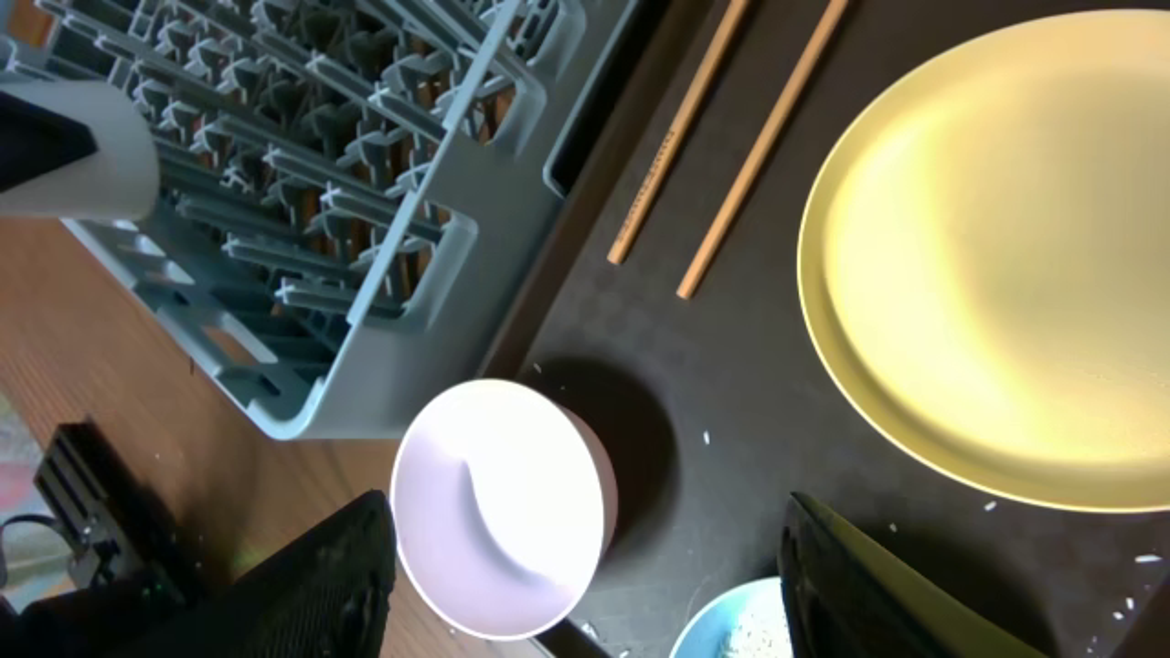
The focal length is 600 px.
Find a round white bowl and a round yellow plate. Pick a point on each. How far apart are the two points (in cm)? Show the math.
Round white bowl: at (501, 483), depth ≈ 32.3 cm
Round yellow plate: at (984, 265), depth ≈ 23.7 cm
Difference in the image plane ≈ 23.3 cm
Depth difference = 32.3 - 23.7 = 8.6 cm
Straight-line distance = √(difference in the image plane² + depth difference²) = √(23.3² + 8.6²) = 24.8 cm
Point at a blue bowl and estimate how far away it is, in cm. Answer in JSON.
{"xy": [713, 624], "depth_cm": 24.9}
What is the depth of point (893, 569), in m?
0.068
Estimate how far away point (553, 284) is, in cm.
32.4
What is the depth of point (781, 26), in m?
0.286
